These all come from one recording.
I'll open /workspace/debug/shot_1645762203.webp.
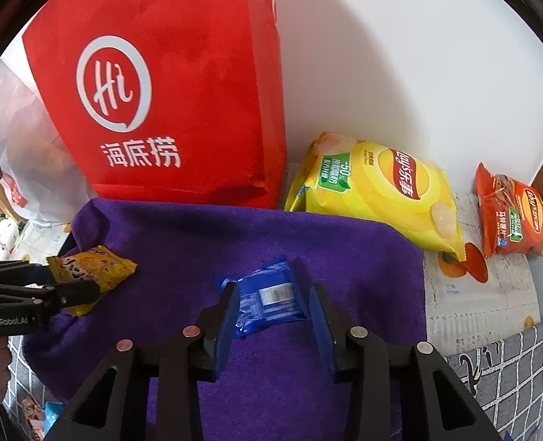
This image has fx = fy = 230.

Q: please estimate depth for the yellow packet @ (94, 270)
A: around 15.0 cm
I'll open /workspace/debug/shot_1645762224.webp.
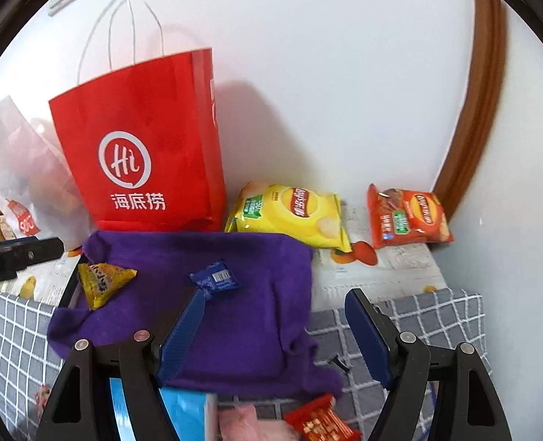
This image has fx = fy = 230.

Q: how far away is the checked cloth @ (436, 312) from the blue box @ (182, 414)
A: around 34.6 cm
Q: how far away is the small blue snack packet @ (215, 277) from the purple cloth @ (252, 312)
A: around 6.5 cm
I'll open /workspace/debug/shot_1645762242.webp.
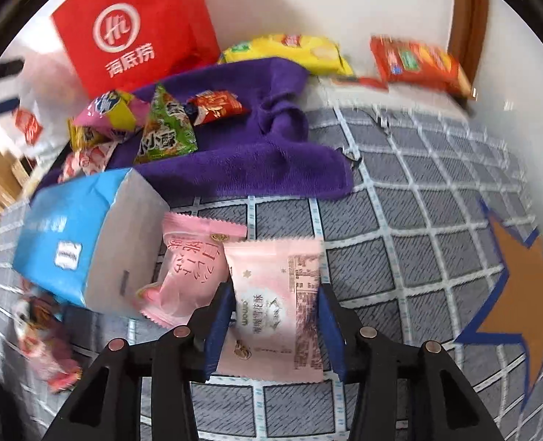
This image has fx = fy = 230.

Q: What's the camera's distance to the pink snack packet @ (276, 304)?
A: around 10.2 cm
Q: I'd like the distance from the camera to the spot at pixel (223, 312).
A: around 9.1 cm
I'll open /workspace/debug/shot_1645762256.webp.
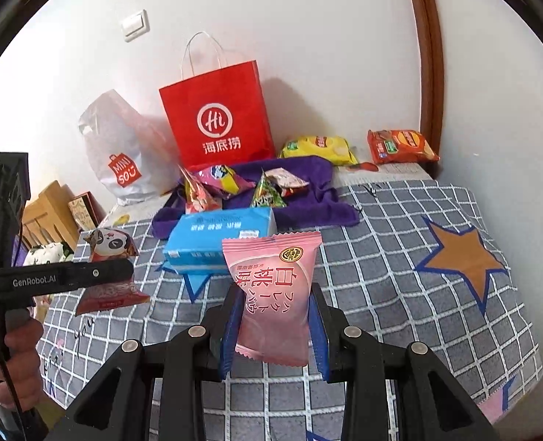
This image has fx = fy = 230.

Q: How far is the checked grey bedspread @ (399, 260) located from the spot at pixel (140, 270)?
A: around 42.4 cm
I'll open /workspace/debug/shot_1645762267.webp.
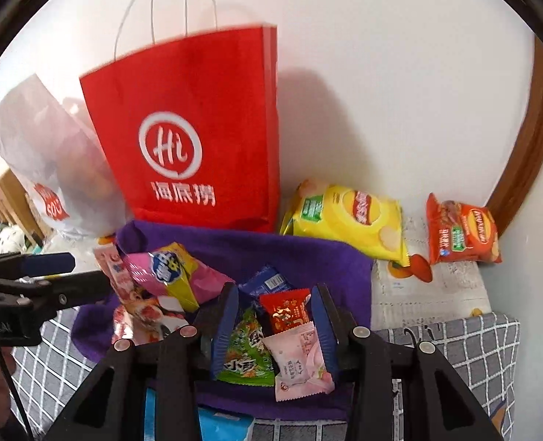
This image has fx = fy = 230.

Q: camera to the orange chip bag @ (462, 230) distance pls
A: around 27.8 cm
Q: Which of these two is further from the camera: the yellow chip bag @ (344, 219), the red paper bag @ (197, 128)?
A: the yellow chip bag
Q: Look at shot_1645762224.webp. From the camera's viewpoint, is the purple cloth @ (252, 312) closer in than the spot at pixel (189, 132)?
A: no
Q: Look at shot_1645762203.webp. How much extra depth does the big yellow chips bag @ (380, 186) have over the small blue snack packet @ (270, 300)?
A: around 3.0 cm
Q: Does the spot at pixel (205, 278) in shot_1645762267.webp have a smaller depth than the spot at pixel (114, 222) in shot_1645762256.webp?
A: yes
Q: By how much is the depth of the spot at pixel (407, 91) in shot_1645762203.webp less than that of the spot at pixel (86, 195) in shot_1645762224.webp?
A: 7.9 cm
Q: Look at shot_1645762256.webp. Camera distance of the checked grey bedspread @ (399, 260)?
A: around 27.7 cm
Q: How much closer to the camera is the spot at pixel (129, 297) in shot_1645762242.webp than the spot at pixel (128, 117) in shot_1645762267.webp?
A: 8.6 cm
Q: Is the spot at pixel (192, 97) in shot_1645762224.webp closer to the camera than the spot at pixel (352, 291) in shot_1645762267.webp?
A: yes
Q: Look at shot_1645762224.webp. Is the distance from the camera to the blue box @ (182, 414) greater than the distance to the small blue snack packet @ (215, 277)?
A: no
